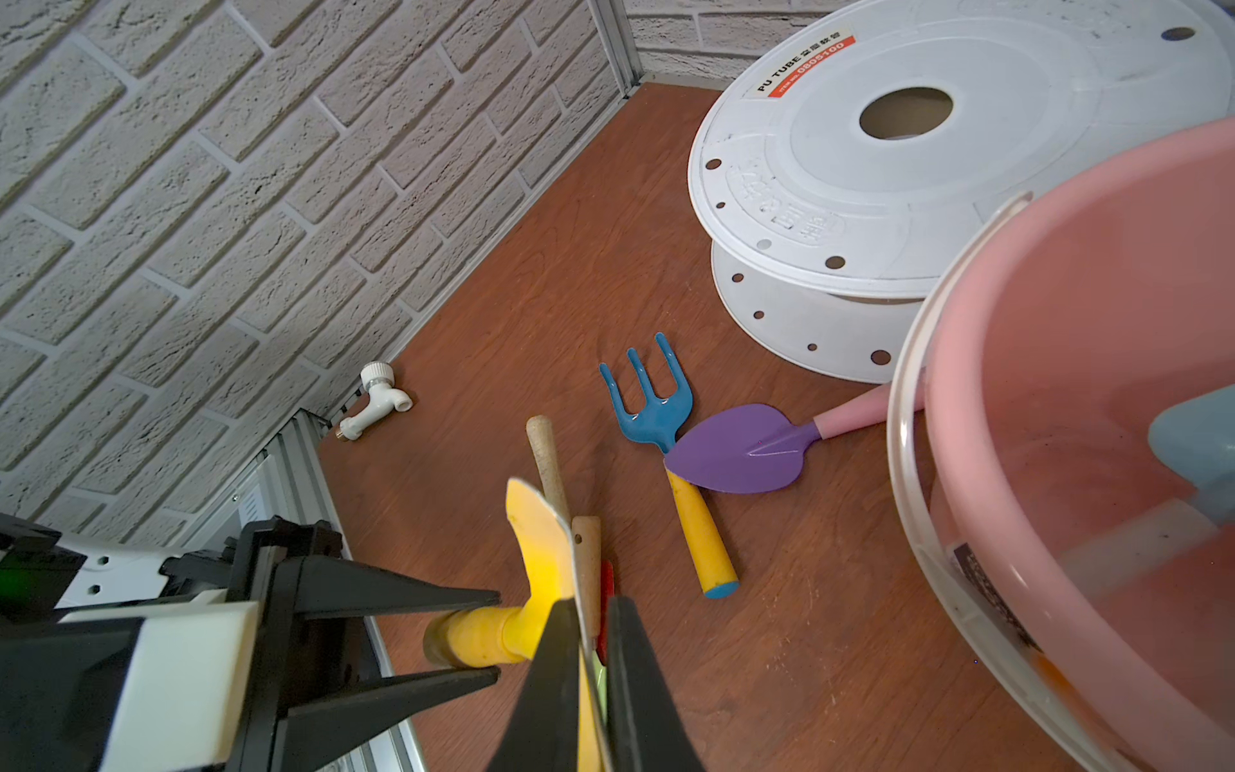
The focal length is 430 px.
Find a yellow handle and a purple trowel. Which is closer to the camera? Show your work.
Yellow handle: at (714, 567), depth ≈ 29.8 cm
Purple trowel: at (740, 454), depth ≈ 33.8 cm
Comparison: 29.8 < 33.8
Answer: yellow handle
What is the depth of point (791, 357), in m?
0.36
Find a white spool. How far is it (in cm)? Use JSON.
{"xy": [1057, 84], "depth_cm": 26.6}
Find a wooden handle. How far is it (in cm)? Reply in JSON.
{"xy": [538, 424], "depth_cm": 36.0}
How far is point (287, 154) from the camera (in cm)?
50.8
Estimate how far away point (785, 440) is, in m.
0.33
